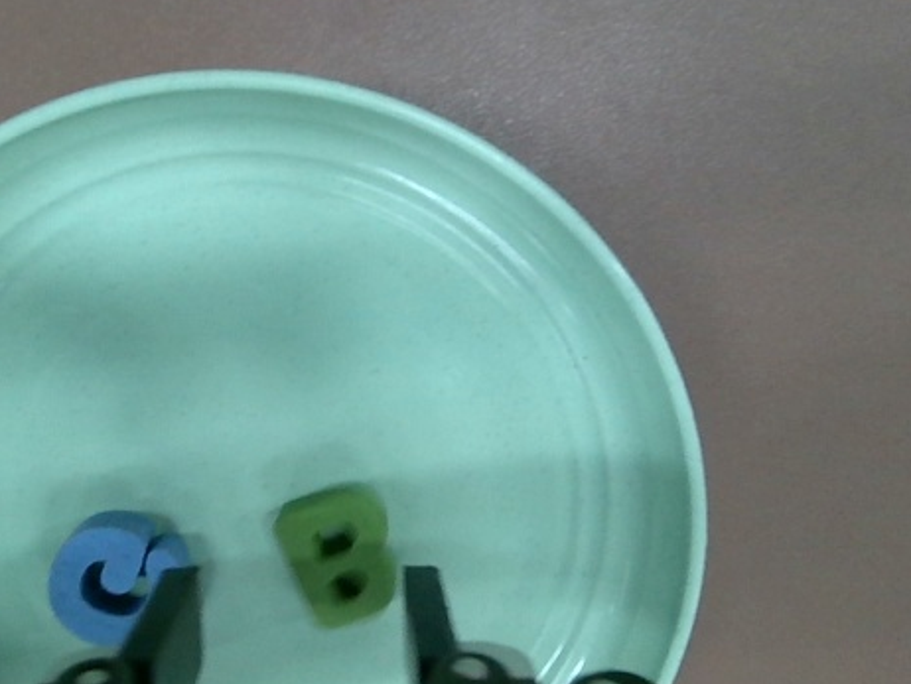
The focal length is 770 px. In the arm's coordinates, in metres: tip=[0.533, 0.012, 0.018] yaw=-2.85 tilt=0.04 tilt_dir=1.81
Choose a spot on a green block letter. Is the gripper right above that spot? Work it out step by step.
Green block letter: at (338, 556)
Going straight down, the gripper lands at: (302, 579)
Offset right in the picture: about 0.009 m
Offset up in the picture: about 0.006 m
Picture right, in the arm's axes = (cos(yaw), sin(yaw)) = (cos(-2.85), sin(-2.85)) = (-0.958, -0.287)
Picture up, in the arm's axes = (-sin(yaw), cos(yaw)) = (0.287, -0.958)
Move = offset right * picture right + offset up * picture up = 0.009 * (-0.958, -0.287) + 0.006 * (0.287, -0.958) = (-0.007, -0.008) m
Goal = tip + move = (0.533, 0.012) + (-0.007, -0.008) = (0.526, 0.004) m
Distance to move = sqrt((-0.007)^2 + (-0.008)^2) = 0.011 m
Lined up (within 0.02 m)? 0.011 < 0.02, so yes
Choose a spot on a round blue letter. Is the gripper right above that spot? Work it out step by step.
Round blue letter: at (115, 576)
Going straight down, the gripper lands at: (302, 579)
Offset right in the picture: about -0.044 m
Offset up in the picture: about 0.000 m
Picture right, in the arm's axes = (cos(yaw), sin(yaw)) = (cos(-2.85), sin(-2.85)) = (-0.958, -0.287)
Picture up, in the arm's axes = (-sin(yaw), cos(yaw)) = (0.287, -0.958)
Move = offset right * picture right + offset up * picture up = -0.044 * (-0.958, -0.287) + 0.000 * (0.287, -0.958) = (0.042, 0.013) m
Goal = tip + move = (0.533, 0.012) + (0.042, 0.013) = (0.575, 0.025) m
Distance to move = sqrt(0.042^2 + 0.013^2) = 0.044 m
Lined up (within 0.02 m)? 0.044 >= 0.02, so no
